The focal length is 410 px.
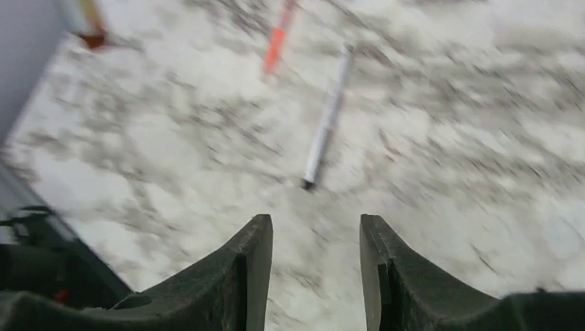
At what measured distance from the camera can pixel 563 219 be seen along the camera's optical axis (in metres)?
0.245

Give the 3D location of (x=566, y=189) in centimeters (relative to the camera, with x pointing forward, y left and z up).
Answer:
(24.8, -17.9, -1.5)

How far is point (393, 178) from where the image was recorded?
12.30 inches

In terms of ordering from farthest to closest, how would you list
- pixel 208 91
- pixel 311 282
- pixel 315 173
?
1. pixel 208 91
2. pixel 315 173
3. pixel 311 282

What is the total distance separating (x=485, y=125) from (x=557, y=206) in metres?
0.074

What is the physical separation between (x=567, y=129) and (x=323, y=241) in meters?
0.196

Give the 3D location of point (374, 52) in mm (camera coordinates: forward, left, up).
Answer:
(351, -71, 98)

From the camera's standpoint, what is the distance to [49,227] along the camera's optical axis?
20.19 inches

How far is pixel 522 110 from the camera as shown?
0.903 ft

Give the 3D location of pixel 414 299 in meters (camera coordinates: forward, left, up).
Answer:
(0.070, -0.022, -0.024)

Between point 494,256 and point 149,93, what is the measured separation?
0.405 meters

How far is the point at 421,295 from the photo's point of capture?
0.072 metres

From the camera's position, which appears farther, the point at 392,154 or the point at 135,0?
the point at 135,0

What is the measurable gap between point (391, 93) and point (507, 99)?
0.296 ft

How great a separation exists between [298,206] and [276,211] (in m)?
0.022

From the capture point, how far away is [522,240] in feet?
0.835

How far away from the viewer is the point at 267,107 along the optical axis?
15.63 inches

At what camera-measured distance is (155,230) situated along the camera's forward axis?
0.430 metres

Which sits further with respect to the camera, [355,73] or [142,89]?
[142,89]

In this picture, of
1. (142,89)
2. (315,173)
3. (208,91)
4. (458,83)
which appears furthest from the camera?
(142,89)

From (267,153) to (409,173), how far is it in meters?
0.136

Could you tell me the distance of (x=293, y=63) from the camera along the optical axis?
0.394 m

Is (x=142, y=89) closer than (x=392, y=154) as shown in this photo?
No
